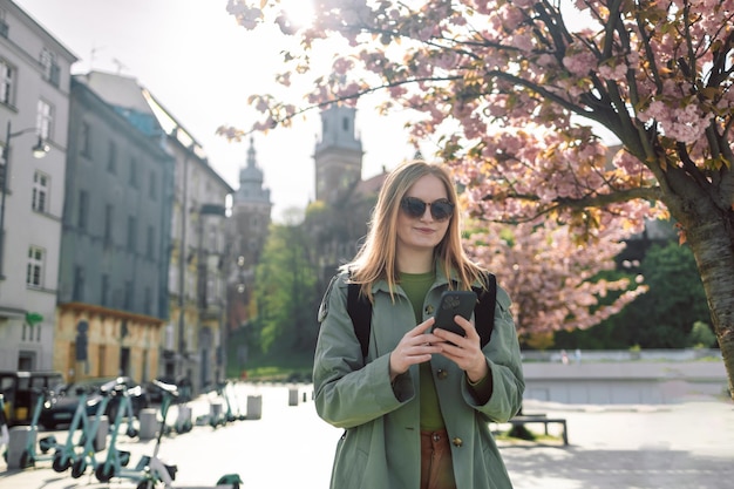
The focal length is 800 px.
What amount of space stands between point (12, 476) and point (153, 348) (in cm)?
3203

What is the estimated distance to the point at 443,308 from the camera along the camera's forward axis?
2.49 m

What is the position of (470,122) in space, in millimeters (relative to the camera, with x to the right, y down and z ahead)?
(1348, -1584, 10352)

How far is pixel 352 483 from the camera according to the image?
271 cm

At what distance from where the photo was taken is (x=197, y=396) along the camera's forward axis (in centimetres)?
4678

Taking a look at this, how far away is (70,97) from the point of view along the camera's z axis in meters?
32.7

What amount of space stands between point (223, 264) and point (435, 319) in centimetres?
5441

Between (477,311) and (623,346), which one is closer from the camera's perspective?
(477,311)

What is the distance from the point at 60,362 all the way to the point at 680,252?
160ft

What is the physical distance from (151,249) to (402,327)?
139 feet

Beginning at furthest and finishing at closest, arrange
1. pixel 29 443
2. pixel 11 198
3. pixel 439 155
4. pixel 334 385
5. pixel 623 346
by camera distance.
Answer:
1. pixel 623 346
2. pixel 11 198
3. pixel 29 443
4. pixel 439 155
5. pixel 334 385

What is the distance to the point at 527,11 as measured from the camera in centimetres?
836

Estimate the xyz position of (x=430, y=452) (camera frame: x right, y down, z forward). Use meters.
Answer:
(0.22, 0.71, 2.71)

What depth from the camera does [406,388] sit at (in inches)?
104

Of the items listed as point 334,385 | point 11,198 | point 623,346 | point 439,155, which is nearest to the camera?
point 334,385

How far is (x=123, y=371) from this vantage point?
3875 centimetres

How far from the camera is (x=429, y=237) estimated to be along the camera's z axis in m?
2.95

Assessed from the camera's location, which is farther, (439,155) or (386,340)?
(439,155)

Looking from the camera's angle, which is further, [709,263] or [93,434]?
[93,434]

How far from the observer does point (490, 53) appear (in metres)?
8.48

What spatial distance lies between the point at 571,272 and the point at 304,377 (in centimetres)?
4264

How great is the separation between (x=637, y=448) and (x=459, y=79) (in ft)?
31.9

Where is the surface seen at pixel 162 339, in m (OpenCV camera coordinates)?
(-11.54, 5.36, 44.94)
